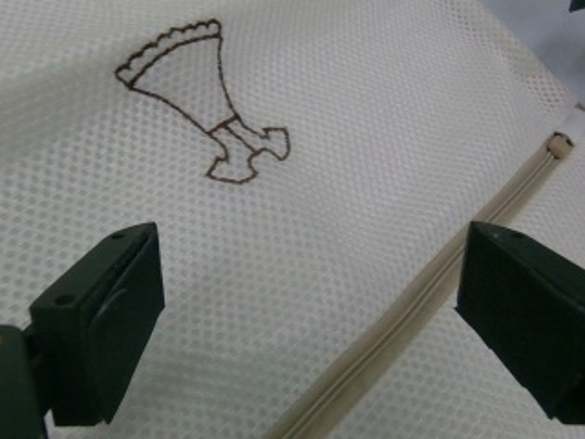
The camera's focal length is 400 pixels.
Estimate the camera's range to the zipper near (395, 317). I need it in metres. It's 0.164 m away.
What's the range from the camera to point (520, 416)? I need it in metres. Its depth is about 0.165 m.
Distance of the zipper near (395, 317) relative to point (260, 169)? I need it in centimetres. roughly 8.3 cm
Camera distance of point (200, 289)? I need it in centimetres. Close to 14.3 cm.
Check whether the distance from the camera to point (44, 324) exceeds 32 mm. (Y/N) Y.
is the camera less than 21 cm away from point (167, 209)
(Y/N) Y.
